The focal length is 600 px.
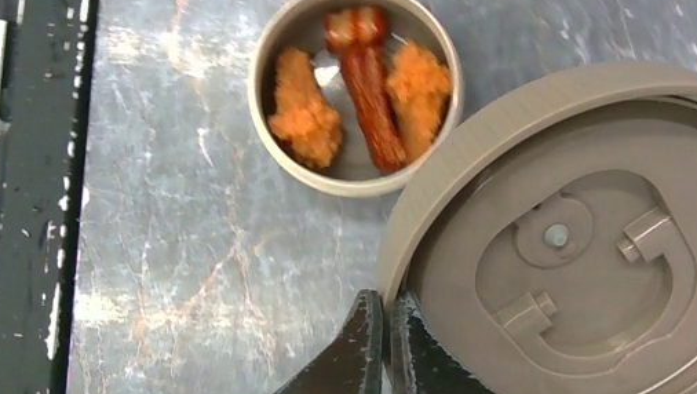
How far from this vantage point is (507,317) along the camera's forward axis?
0.513 feet

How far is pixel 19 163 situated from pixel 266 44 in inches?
6.89

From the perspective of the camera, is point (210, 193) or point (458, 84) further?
point (210, 193)

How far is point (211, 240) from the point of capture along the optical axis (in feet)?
1.218

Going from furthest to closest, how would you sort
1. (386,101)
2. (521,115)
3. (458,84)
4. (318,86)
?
(318,86) → (386,101) → (458,84) → (521,115)

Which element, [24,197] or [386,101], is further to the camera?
[24,197]

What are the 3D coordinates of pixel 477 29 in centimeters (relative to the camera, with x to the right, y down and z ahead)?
(8.1, -10.4, 37.1)

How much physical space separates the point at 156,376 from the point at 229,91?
180mm

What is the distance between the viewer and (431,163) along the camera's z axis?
13.3cm

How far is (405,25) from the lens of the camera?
1.138 ft

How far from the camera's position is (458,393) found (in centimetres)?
8.1

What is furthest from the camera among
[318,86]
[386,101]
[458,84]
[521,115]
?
[318,86]

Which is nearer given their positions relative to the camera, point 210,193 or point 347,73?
point 347,73

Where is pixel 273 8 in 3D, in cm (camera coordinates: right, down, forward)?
(-4.5, -11.5, 37.7)

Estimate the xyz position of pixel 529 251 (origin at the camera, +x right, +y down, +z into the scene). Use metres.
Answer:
(0.047, 0.014, 0.149)

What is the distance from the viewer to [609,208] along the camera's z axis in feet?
0.485

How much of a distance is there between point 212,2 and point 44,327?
224 millimetres

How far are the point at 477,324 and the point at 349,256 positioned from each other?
21.5 cm

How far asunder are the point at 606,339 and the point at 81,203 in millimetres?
319

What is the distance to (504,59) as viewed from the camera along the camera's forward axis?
1.211 feet

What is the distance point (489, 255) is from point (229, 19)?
28.1 centimetres

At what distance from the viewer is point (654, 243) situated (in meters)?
0.149

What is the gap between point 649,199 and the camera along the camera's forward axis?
0.147 meters
